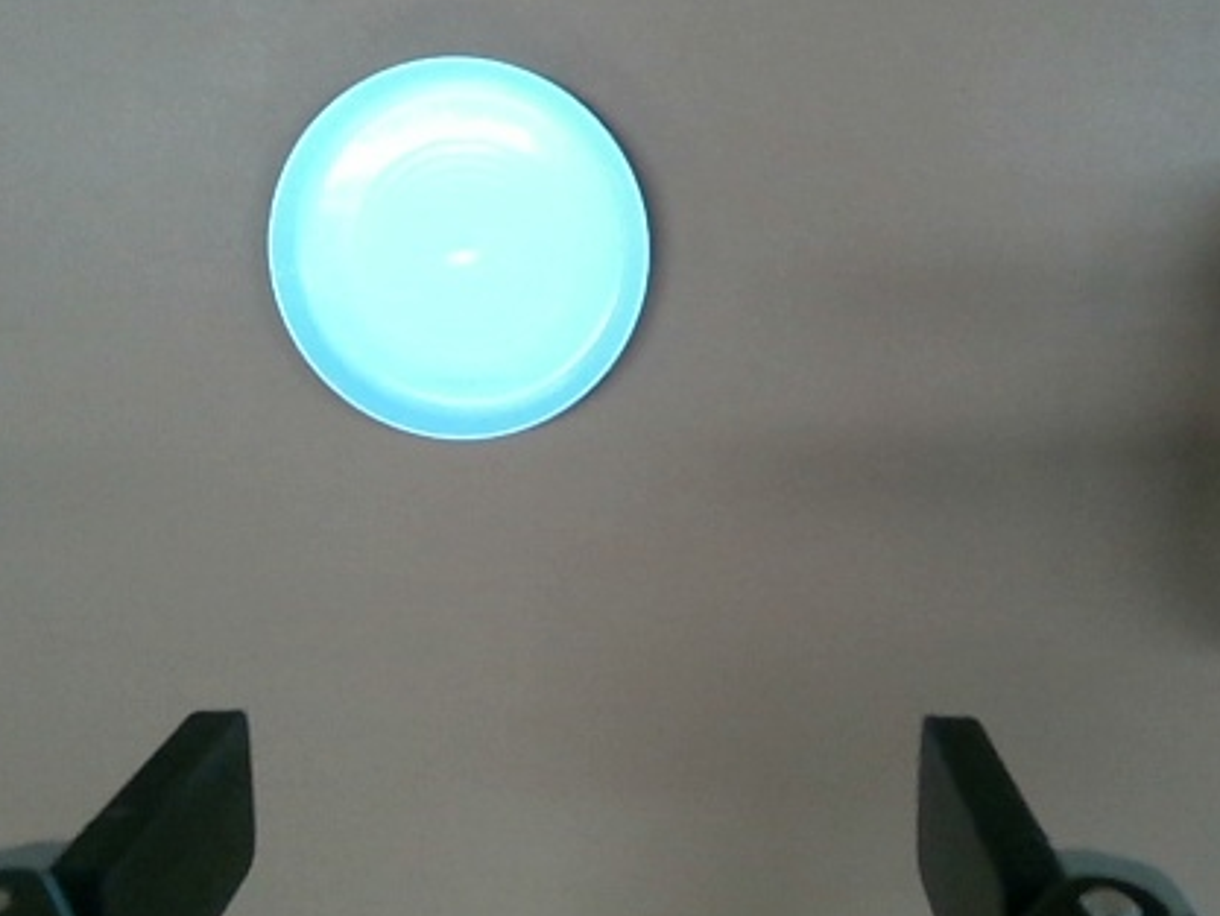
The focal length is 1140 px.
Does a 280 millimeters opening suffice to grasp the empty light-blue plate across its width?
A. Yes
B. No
A
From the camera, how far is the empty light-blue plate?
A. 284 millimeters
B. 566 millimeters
B
